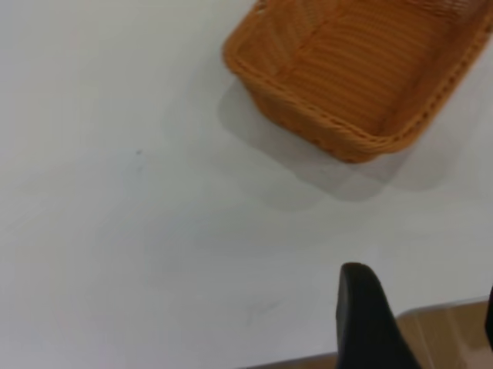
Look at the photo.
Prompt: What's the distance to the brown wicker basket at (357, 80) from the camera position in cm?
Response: 52.2 cm

